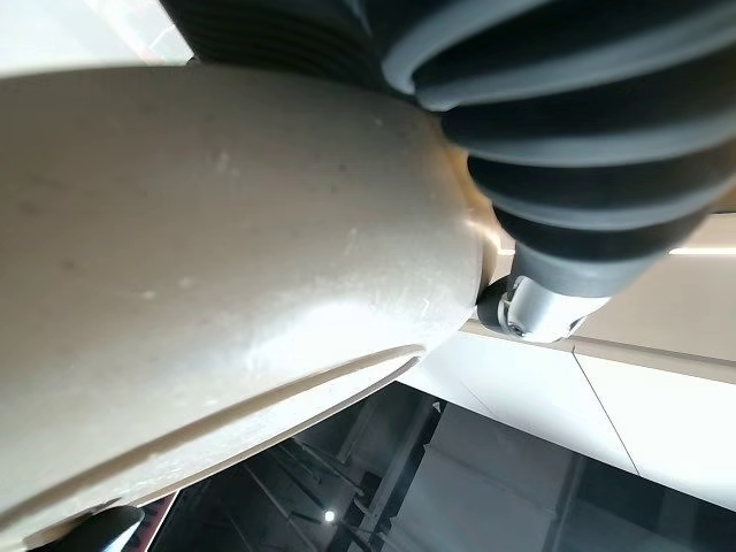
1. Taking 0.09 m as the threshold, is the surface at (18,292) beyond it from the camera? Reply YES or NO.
NO.
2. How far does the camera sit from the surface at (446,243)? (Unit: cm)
Somewhere near 10.0 cm.
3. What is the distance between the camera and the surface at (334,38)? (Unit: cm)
It's 6.6 cm away.
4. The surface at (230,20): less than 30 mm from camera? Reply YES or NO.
NO.
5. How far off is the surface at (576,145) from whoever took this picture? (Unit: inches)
Its depth is about 2.2 in.
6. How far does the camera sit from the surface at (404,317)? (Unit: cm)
10.3 cm, roughly.
